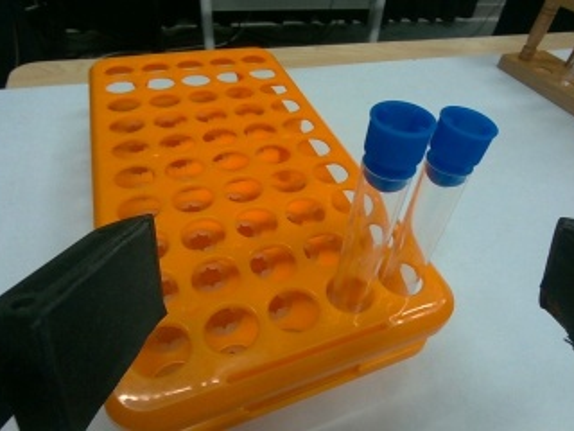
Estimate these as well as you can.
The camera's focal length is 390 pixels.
Operator: Taking depth into account, what's the distance between the surface at (474, 234) and the surface at (305, 36)? (Unit: metres) Reply in plain English.
Robot: That's roughly 2.062 meters.
Operator: Camera-to-surface at (244, 74) range? (Unit: metres) Reply in plain English.
Robot: 0.268 meters.
Operator: Can you tell how far the surface at (305, 36) is from the camera? (Unit: metres) Reply in plain English.
Robot: 2.062 meters from the camera.
Operator: Compute the depth of the surface at (61, 47) in camera coordinates. (Unit: metres) Reply in plain English.
Robot: It's 1.665 meters away.
Operator: For the log: distance between the surface at (506, 123) and the surface at (61, 47)? (Unit: metres) Reply in plain English.
Robot: About 1.843 meters apart.
Operator: Where along the depth axis is the surface at (474, 234), counting from the camera? (Unit: metres) Reply in plain English.
Robot: It's roughly 0.237 meters from the lens.
Operator: I'd like the distance from the camera to the surface at (506, 123). (Unit: metres) Reply in plain English.
Robot: It's roughly 0.337 meters from the lens.
Operator: whats closer to the camera the surface at (300, 349) or the surface at (487, 272)
Reply in plain English.
Robot: the surface at (300, 349)
